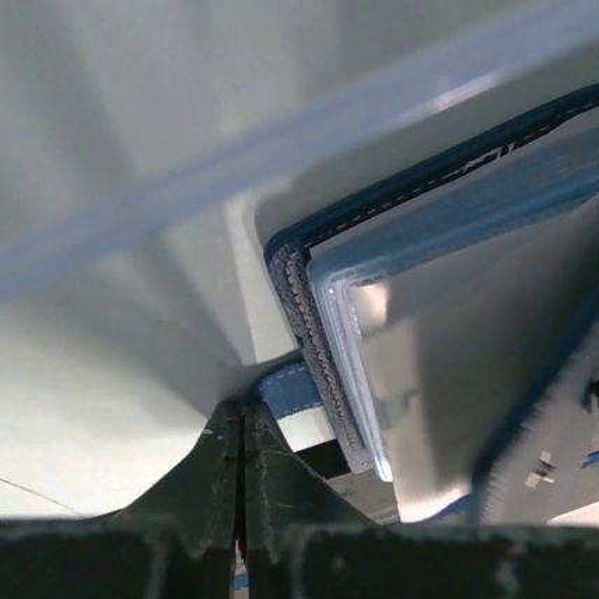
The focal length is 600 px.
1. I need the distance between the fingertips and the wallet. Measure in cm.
6.7 centimetres, roughly.
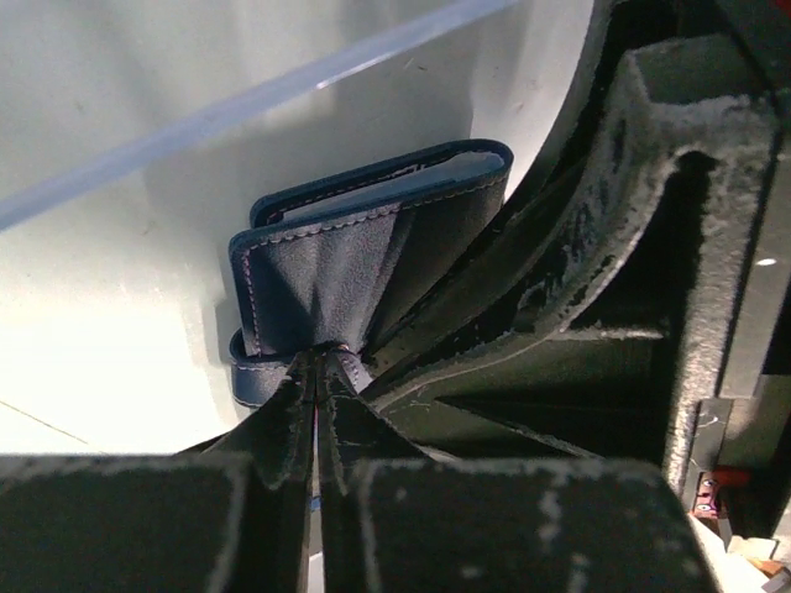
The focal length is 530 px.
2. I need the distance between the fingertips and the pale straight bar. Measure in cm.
7.6 centimetres, roughly.
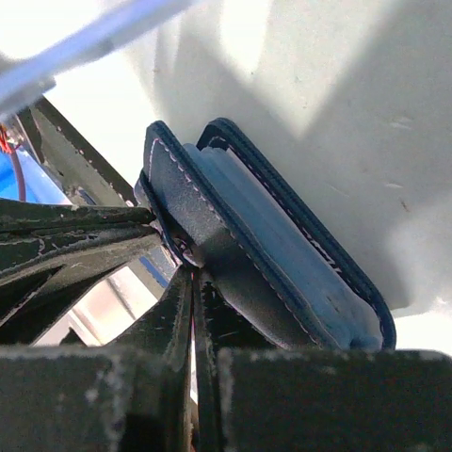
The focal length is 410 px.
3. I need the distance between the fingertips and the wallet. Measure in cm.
5.9 centimetres, roughly.
